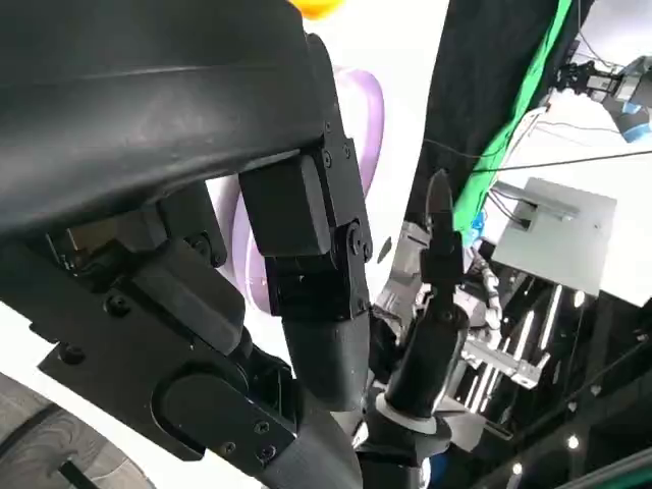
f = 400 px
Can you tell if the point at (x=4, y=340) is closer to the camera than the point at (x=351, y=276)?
No
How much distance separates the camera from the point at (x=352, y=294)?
95 mm
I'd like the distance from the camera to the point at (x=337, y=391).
105 mm
